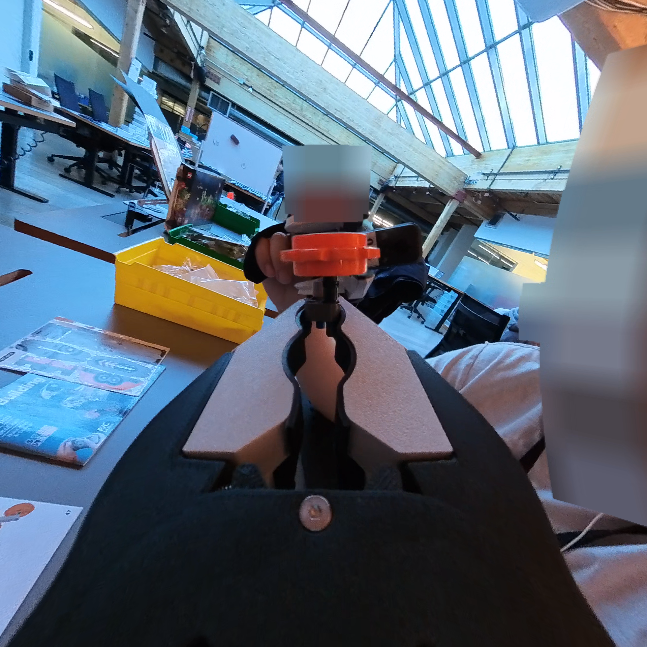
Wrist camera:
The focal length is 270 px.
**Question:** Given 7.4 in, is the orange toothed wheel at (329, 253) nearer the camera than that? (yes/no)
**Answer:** yes

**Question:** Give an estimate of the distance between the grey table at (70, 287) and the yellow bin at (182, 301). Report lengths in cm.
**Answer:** 20.0 cm

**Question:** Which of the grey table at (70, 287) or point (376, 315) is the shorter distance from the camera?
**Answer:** the grey table at (70, 287)

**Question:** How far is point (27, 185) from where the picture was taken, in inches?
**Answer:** 105.9 in

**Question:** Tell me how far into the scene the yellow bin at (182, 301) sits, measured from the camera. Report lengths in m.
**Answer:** 0.536 m

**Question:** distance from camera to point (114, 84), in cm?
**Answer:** 498.5 cm

